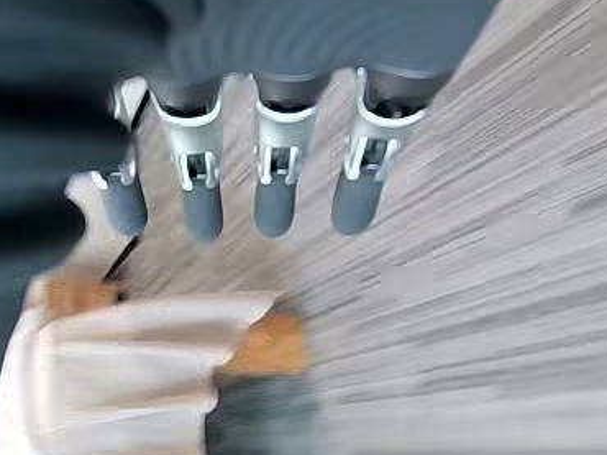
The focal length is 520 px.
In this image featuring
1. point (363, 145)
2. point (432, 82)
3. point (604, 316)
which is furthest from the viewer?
point (604, 316)

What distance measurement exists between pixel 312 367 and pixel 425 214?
41.0 cm

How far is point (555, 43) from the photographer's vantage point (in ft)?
2.744

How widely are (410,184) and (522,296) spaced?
0.959 feet

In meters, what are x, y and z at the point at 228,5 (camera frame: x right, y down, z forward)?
(-0.010, -0.027, 0.070)

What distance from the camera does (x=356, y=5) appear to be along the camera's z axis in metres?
0.078

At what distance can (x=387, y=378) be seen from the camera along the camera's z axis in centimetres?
96.3

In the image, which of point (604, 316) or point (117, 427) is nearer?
point (604, 316)

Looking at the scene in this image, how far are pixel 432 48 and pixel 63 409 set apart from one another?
0.921 metres

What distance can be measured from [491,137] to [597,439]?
44.8 centimetres

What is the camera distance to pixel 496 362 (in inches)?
31.83

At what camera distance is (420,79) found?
0.345ft

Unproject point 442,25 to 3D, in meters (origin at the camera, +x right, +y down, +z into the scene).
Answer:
(0.019, -0.028, 0.087)

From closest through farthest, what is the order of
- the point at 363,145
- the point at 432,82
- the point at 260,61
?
the point at 260,61, the point at 432,82, the point at 363,145

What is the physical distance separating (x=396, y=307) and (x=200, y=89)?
89.4 centimetres

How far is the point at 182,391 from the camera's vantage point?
0.953 metres

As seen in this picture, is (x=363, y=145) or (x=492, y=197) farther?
(x=492, y=197)

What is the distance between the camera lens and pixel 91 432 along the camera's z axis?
0.842 m

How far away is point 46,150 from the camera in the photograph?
0.194 feet

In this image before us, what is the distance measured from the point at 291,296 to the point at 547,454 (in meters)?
0.636

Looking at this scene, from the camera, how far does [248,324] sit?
111.1cm

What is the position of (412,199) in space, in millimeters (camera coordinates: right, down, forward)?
(187, -43, 996)

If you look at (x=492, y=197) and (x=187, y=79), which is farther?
(x=492, y=197)
